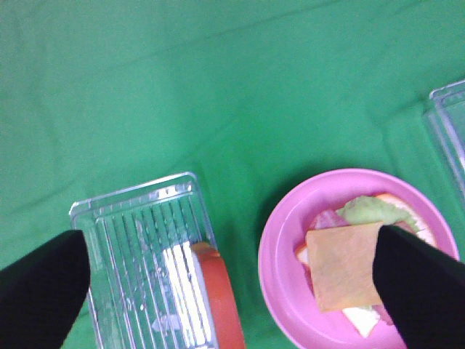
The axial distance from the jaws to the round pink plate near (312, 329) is 19.0cm.
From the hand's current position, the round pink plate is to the right.
